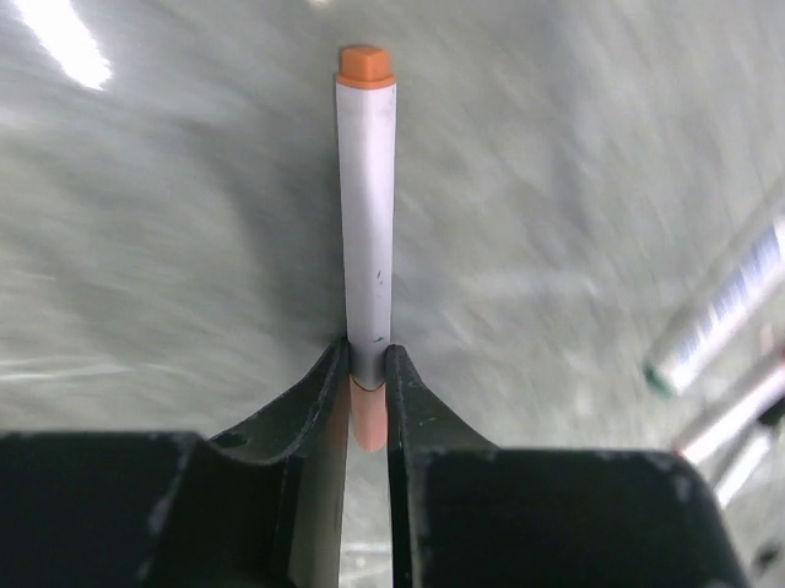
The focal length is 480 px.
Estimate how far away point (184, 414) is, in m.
0.152
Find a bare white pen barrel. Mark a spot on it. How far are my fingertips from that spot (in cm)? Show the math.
Where the fingertips would meet: pixel (371, 354), depth ≈ 14.9 cm
Bare white pen barrel: pixel (366, 82), depth ≈ 9.9 cm
Forward = object depth − fingertip depth = 9.9 − 14.9 = -5.0 cm
Right of the fingertips ≈ 0.1 cm
Down from the fingertips ≈ -6.2 cm
Total distance = √(forward² + right² + down²) = √((-5.0)² + 0.1² + (-6.2)²) = 8.0 cm
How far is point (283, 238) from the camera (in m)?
0.126
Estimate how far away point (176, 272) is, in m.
0.124
